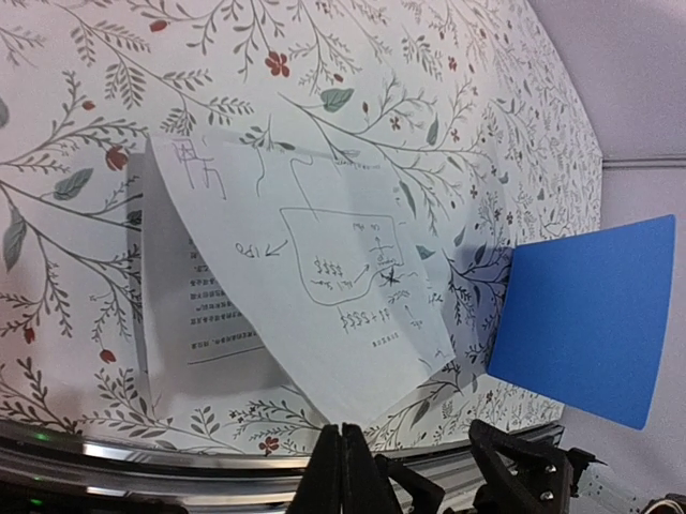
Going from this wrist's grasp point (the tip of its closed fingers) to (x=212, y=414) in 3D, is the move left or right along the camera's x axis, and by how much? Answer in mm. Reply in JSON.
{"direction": "left", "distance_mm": 77}

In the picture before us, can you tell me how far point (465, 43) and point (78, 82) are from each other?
0.371 m

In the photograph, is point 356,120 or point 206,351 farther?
point 356,120

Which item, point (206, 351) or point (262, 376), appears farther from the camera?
point (262, 376)

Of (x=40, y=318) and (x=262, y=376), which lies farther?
(x=262, y=376)

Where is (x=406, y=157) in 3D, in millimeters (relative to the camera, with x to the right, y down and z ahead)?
(55, -77, 289)

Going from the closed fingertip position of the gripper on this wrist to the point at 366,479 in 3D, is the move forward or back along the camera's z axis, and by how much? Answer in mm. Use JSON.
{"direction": "back", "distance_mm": 27}

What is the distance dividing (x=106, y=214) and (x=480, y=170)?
0.346m

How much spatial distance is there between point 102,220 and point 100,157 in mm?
31

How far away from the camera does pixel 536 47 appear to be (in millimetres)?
487

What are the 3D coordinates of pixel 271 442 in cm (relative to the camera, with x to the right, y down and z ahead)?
(-4.6, 13.1, 22.4)

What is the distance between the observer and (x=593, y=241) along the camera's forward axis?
0.917ft

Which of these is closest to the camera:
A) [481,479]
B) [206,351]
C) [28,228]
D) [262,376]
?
[28,228]

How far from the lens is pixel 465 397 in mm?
380

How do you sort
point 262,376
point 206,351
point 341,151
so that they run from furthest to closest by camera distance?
1. point 341,151
2. point 262,376
3. point 206,351

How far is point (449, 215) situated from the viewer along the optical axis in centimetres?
33.1

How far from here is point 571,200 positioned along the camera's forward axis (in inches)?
23.46

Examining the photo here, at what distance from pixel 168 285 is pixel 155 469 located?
0.115 metres

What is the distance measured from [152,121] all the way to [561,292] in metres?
0.360

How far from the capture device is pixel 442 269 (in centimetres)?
32.8

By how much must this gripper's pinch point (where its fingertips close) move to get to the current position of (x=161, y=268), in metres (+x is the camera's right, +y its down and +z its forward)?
(-0.094, -0.044, 0.083)

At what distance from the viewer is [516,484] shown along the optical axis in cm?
14.4

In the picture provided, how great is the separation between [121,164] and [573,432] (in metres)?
1.034

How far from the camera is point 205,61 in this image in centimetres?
18.1

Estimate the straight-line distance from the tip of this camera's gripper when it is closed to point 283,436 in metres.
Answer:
0.162

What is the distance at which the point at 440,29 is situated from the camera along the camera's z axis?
0.315 metres

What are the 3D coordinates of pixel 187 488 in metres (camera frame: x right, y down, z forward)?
(-0.097, 0.151, 0.185)
